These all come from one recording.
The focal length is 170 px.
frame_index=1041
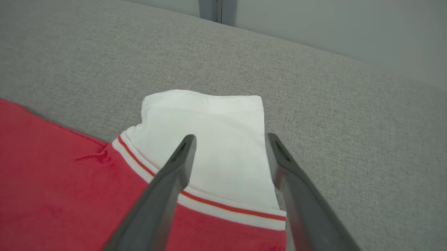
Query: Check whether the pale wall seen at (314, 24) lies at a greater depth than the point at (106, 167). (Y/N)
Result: Y
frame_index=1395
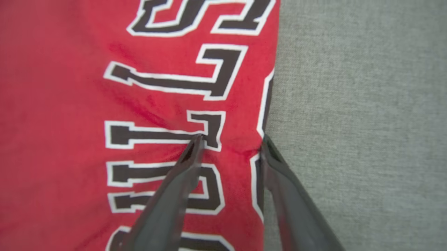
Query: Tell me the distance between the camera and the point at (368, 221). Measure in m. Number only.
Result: 0.090
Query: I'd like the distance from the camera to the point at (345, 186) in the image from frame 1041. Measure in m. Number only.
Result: 0.166
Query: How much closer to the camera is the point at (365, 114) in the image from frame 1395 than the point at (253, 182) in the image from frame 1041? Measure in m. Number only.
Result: 0.062
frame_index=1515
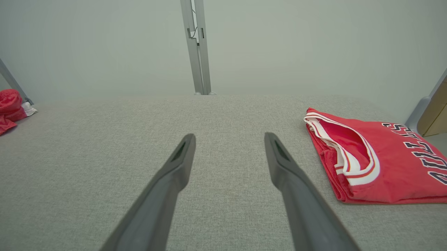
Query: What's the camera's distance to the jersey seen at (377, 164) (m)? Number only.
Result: 0.225
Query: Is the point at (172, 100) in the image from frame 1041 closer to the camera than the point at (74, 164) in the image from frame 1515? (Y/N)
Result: Y
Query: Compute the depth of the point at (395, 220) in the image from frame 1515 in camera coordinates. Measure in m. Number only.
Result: 0.196
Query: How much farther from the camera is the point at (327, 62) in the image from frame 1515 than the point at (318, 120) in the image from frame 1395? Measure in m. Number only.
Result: 0.571
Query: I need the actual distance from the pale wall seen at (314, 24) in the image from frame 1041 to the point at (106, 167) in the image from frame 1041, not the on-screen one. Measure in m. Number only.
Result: 0.536
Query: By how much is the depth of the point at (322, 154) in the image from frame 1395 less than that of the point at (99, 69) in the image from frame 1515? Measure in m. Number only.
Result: 0.688
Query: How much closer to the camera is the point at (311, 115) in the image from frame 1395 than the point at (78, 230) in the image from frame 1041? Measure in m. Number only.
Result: 0.040
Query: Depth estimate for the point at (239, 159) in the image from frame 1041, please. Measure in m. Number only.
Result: 0.162
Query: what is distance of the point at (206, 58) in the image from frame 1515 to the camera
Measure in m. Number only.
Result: 0.704
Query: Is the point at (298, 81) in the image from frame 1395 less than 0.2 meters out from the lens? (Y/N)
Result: Y
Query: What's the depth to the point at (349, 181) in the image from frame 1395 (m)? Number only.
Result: 0.091
